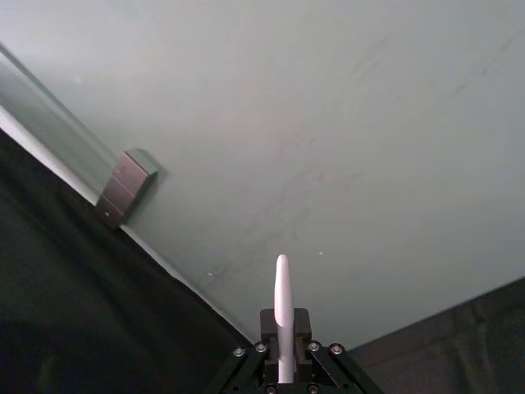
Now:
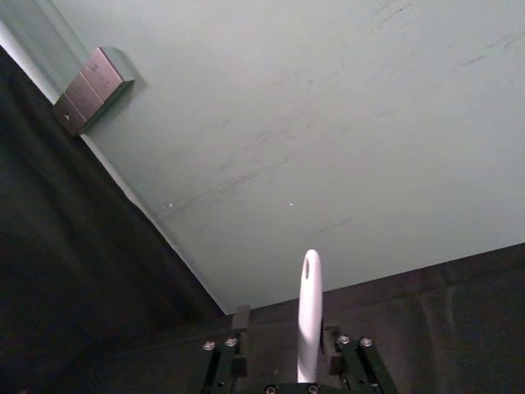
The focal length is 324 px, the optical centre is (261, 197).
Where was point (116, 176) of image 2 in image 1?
[157, 257]
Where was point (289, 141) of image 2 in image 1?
[305, 196]
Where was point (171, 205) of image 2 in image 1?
[210, 274]
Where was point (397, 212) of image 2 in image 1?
[426, 241]
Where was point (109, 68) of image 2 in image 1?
[135, 167]
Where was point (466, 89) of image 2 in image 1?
[458, 117]
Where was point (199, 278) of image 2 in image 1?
[250, 339]
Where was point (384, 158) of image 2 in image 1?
[398, 193]
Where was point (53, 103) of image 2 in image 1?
[94, 204]
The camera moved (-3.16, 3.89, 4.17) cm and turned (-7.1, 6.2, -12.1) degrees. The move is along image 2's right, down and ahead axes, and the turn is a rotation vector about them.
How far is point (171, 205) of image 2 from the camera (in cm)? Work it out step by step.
Same point in image 1: (210, 274)
Lens distortion: small
Without the rotation = (210, 274) rotated by (7.1, -6.2, 12.1) degrees = (164, 218)
Shift in y = 218 − 205 = 13 px
Pixels from centre = 218 − 197 = 21 px
Depth = (focal length × move down − pixels from centre × move ahead) ÷ shift = (324 × 3.89 − 21 × 4.17) ÷ 13 = (1260.36 − 87.57) ÷ 13 = 1172.79 ÷ 13 = 90.2 cm
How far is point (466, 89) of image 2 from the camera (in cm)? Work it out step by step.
Same point in image 1: (458, 117)
Lens distortion: small
Without the rotation = (458, 117) rotated by (7.1, -6.2, 12.1) degrees = (434, 118)
Shift in x = 434 − 466 = -32 px
Pixels from centre = 434 − 261 = 173 px
Depth = (focal length × move right − pixels from centre × move ahead) ÷ shift = (324 × (-3.16) − 173 × 4.17) ÷ (-32) = (-1023.84 − 721.41) ÷ (-32) = -1745.25 ÷ (-32) = 54.5 cm
